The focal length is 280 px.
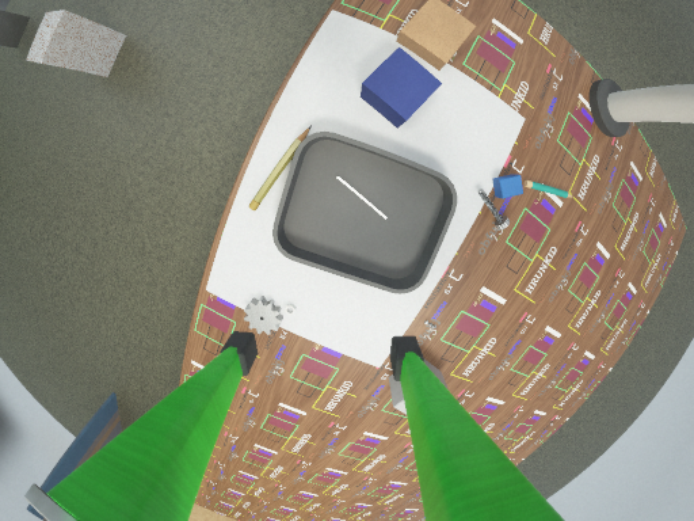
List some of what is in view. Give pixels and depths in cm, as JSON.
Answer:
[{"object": "gear", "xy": [263, 315], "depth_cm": 33.9}, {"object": "block", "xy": [399, 87], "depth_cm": 21.8}, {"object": "bolt", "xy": [499, 220], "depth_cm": 29.7}, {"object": "tray", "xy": [351, 224], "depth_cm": 31.2}, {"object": "pencil", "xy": [277, 171], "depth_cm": 28.7}, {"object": "box", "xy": [435, 33], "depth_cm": 21.6}]

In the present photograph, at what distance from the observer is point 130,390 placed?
4.867 ft

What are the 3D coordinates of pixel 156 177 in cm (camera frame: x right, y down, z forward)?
(-85.9, -37.6, 102.1)

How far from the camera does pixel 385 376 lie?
387 millimetres

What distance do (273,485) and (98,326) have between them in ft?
5.498

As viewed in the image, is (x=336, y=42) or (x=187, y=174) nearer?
(x=336, y=42)

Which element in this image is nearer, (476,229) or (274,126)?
(274,126)

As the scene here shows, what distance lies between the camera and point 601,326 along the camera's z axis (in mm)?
365

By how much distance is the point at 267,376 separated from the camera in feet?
1.283

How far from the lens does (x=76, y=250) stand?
1138mm

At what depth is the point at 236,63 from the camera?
2.865 ft

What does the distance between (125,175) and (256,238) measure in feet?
4.092

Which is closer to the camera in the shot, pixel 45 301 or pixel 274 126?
pixel 274 126

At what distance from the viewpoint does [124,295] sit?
1.220 meters

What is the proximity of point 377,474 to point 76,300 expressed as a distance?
2061 mm

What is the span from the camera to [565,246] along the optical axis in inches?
12.53

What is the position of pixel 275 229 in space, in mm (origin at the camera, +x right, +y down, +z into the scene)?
(-74, -32, 283)

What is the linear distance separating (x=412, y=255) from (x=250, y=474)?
629mm
